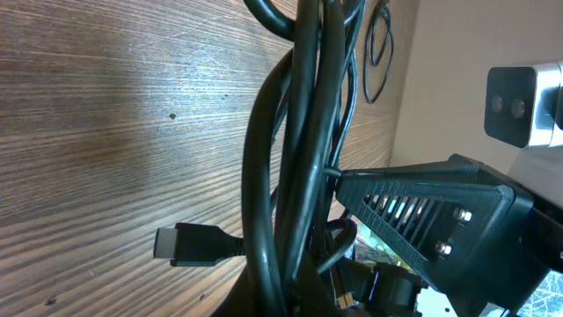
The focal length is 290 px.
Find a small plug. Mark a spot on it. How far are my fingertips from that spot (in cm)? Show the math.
Where the fingertips would meet: pixel (279, 260), depth ~ 9.5 cm
Small plug: pixel (194, 245), depth ~ 13.4 cm
Ahead = object depth - fingertip depth = 13.4 - 9.5 = 3.9 cm
Right of the fingertips ~ -4.0 cm
Down from the fingertips ~ 0.7 cm
Distance = sqrt(ahead**2 + right**2 + down**2) = sqrt(3.9**2 + (-4.0)**2 + 0.7**2) = 5.6 cm
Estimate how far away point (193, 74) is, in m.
0.191
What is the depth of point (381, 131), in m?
0.718
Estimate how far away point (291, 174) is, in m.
0.062
